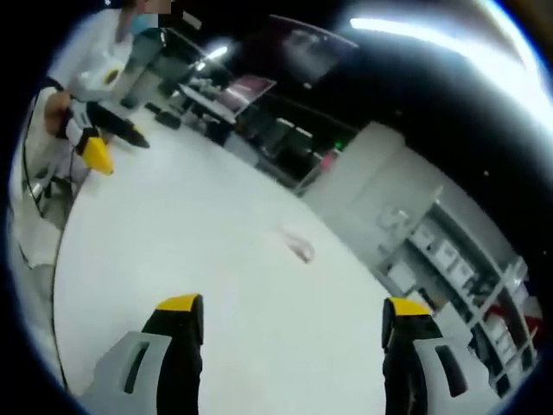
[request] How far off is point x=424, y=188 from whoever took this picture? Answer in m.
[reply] Approximately 2.23 meters.
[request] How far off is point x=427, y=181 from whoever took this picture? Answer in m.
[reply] Approximately 2.22 meters.
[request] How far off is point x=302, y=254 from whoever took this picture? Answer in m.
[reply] Approximately 0.42 meters.
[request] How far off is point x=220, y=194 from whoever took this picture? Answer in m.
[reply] Approximately 0.36 meters.
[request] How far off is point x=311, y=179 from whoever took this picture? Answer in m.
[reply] Approximately 2.93 meters.
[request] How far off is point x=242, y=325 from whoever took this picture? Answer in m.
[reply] Approximately 0.15 meters.
